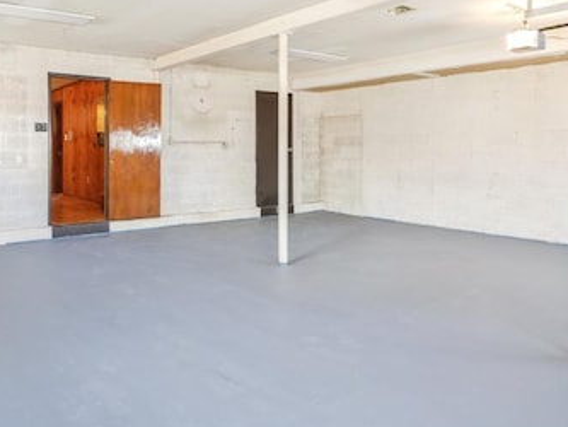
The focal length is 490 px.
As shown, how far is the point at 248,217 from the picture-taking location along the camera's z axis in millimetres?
8189

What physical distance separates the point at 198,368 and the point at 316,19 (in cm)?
314

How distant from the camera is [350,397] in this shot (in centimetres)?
251

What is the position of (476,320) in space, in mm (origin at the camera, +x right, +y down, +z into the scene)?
(1285, 704, 3695)

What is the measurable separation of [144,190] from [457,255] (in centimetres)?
420

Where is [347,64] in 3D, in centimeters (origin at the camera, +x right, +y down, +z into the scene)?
(93, -229, 740)

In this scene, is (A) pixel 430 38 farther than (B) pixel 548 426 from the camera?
Yes

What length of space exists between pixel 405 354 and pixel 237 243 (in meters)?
3.36

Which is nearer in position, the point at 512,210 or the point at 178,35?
the point at 178,35

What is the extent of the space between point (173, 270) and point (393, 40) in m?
3.76

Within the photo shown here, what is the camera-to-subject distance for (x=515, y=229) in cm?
709

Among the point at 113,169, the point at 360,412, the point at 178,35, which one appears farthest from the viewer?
the point at 113,169

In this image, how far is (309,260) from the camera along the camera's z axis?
17.4 feet

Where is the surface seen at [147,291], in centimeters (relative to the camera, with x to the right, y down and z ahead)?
(-115, 64, 402)

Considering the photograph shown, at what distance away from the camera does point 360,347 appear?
122 inches

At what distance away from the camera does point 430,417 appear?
2376mm

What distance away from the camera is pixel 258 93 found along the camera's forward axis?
8.26 meters

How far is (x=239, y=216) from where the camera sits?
8.12 m

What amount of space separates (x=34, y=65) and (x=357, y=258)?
4603mm

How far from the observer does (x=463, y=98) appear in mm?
7354

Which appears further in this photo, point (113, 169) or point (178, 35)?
point (113, 169)

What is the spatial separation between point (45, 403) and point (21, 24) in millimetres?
4091

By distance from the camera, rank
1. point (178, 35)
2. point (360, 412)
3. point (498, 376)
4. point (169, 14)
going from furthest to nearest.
point (178, 35), point (169, 14), point (498, 376), point (360, 412)
